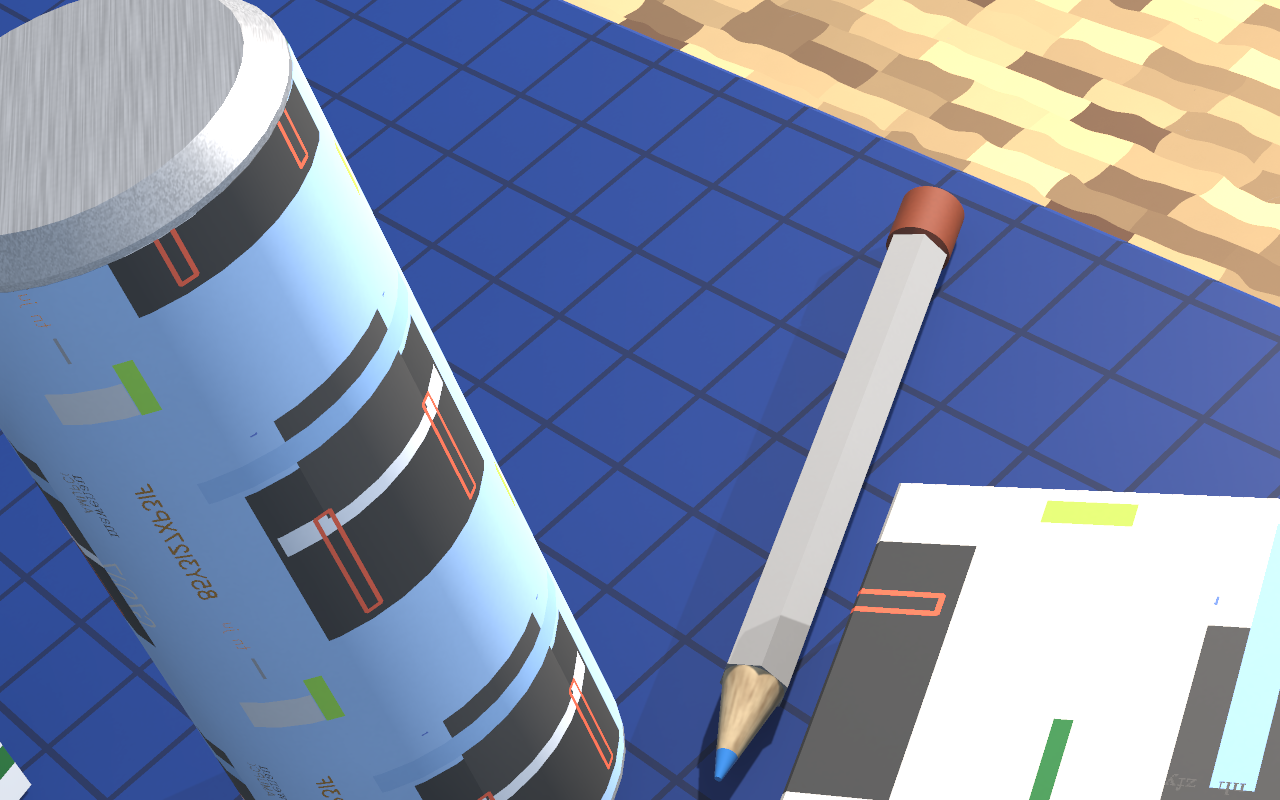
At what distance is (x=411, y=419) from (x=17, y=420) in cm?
4.8

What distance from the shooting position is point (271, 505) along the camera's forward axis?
0.34 meters

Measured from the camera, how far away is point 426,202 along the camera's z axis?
0.53 meters

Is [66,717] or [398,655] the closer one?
[398,655]

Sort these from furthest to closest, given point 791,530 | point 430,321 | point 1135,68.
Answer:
point 1135,68
point 430,321
point 791,530

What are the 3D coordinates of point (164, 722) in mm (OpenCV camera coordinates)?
(-76, 51, 450)

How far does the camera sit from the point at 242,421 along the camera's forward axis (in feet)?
1.09

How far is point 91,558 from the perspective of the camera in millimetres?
357

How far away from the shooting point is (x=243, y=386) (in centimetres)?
33.0

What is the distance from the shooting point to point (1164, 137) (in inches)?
59.64

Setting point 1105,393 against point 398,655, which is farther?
point 1105,393

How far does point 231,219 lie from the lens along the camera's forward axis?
31.9 cm

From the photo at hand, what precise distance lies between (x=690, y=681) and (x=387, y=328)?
98mm

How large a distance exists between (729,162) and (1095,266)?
7.9 centimetres

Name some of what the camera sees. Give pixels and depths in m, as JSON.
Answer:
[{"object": "pencil", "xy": [834, 470], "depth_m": 0.428}]

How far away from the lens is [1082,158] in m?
1.52

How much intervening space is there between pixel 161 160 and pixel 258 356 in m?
0.03

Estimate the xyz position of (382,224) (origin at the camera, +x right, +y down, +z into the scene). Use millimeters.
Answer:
(-48, -33, 527)
